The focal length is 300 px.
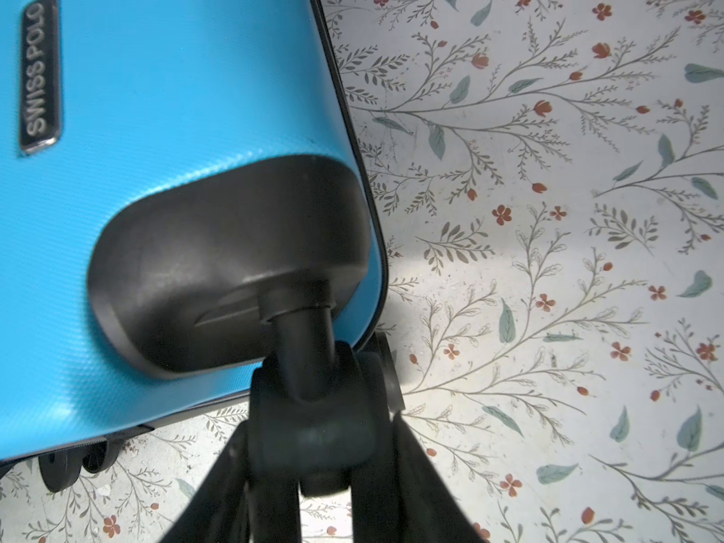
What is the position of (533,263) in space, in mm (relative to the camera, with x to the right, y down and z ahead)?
(146, -7, 287)

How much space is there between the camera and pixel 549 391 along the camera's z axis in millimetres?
272

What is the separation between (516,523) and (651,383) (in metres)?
0.147

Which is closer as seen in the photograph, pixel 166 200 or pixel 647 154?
pixel 166 200

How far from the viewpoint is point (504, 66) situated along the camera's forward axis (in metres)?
0.315

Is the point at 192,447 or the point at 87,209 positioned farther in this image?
the point at 192,447

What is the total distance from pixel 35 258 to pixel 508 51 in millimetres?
391

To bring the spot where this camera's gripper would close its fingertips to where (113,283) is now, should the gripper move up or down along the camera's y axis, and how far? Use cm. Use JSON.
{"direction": "up", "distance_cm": 4.6}

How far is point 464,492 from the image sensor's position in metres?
0.262

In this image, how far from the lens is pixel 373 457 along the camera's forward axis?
71mm

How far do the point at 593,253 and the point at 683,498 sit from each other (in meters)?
0.176

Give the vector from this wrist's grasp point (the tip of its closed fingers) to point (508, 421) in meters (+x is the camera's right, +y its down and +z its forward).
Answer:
(0.131, 0.067, 0.175)

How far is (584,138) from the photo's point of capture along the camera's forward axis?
30.1 cm

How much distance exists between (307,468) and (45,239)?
0.279ft

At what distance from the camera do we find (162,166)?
6.7 centimetres

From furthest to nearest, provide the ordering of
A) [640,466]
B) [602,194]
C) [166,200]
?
1. [602,194]
2. [640,466]
3. [166,200]

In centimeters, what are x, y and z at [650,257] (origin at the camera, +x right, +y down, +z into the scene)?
(23.4, -1.1, 28.4)

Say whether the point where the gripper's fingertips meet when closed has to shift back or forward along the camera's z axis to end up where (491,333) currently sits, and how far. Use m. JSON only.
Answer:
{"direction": "forward", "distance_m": 0.185}

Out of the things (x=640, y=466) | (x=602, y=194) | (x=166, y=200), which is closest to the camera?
(x=166, y=200)

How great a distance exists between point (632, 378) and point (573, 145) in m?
0.190

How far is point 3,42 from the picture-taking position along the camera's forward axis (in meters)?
0.087

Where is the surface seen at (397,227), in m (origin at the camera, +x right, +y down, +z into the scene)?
(0.031, -0.039, 0.296)

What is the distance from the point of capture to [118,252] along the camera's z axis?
6.5cm

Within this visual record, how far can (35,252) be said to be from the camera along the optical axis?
6.8 centimetres

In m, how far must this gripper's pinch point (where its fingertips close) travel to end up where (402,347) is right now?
0.192

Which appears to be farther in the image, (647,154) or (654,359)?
(647,154)
